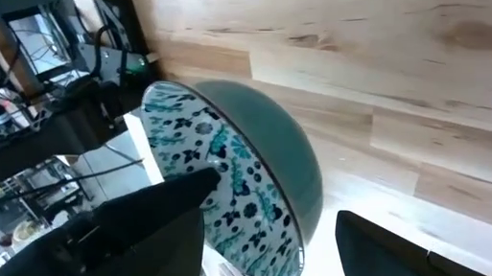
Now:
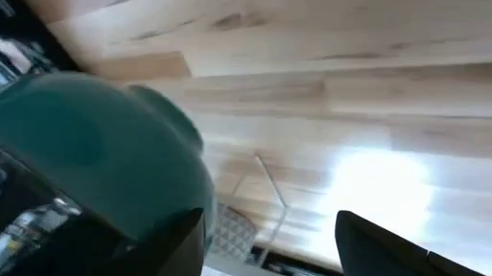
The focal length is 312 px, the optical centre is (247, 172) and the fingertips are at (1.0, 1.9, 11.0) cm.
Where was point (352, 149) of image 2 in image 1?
[377, 185]
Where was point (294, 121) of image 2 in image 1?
[333, 145]
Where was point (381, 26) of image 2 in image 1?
[442, 81]
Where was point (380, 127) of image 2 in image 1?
[410, 172]
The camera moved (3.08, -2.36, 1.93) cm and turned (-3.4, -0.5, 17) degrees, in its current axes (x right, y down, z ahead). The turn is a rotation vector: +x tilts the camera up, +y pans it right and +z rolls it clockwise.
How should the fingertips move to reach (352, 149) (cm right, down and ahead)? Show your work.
Same point in image 1: (377, 185)
Lens distortion: small
With the camera's turn undone = (377, 185) rotated by (3.4, 0.5, -17) degrees = (376, 128)
Shift in x = 376 - 352 = 24 px
Pixels from centre = 376 - 247 = 129 px
Depth = (focal length * move right - pixels from centre * move ahead) / shift = (312 * 3.08 - 129 * 1.93) / 24 = (960.96 - 248.97) / 24 = 711.99 / 24 = 29.7 cm
Right of the camera = (x - centre x) * depth / focal length = (352 - 247) * 29.7 / 312 = 10.0 cm
Down from the camera = (y - centre y) * depth / focal length = (149 - 172) * 29.7 / 312 = -2.2 cm
Offset = (right, down, depth) - fingertips = (10.0, -2.2, 29.7) - (1.0, 1.9, 11.0) = (9.0, -4.1, 18.7) cm
Between the fingers? no
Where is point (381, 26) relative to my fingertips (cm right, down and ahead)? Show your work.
Same point in image 1: (442, 81)
Lens distortion: small
With the camera's turn undone = (442, 81) rotated by (3.4, 0.5, -17) degrees = (412, 5)
Shift in x = 412 - 381 = 31 px
Pixels from centre = 412 - 247 = 165 px
Depth = (focal length * move right - pixels from centre * move ahead) / shift = (312 * 3.08 - 165 * 1.93) / 31 = (960.96 - 318.45) / 31 = 642.51 / 31 = 20.7 cm
Right of the camera = (x - centre x) * depth / focal length = (381 - 247) * 20.7 / 312 = 8.9 cm
Down from the camera = (y - centre y) * depth / focal length = (26 - 172) * 20.7 / 312 = -9.7 cm
Offset = (right, down, depth) - fingertips = (8.9, -9.7, 20.7) - (1.0, 1.9, 11.0) = (7.9, -11.6, 9.7) cm
Between the fingers? no
